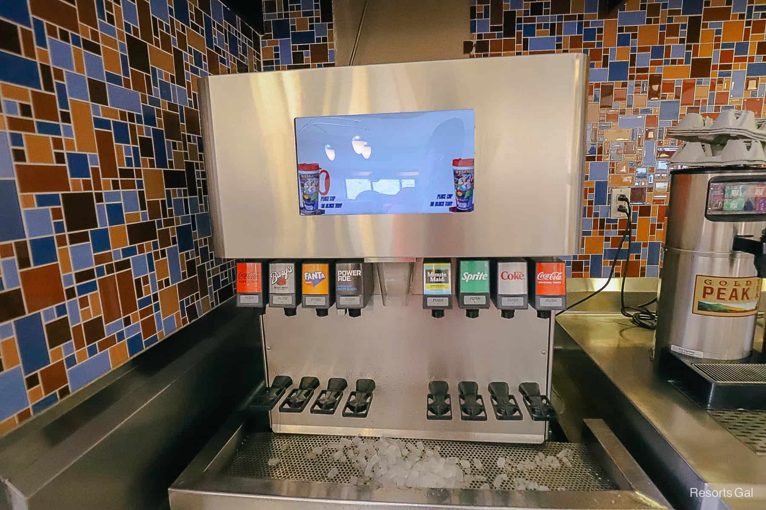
farther object (the stainless steel panel at pixel (401, 87) | the metal drip grate on counter at pixel (471, 451)): The metal drip grate on counter.
farther object (the spot at (493, 327) | the beverage dispenser at pixel (401, 241)): The spot at (493, 327).
farther object (the spot at (55, 344) | the spot at (304, 276)): The spot at (304, 276).
the metal drip grate on counter at pixel (471, 451) ↔ the stainless steel panel at pixel (401, 87) distance: 86 cm.
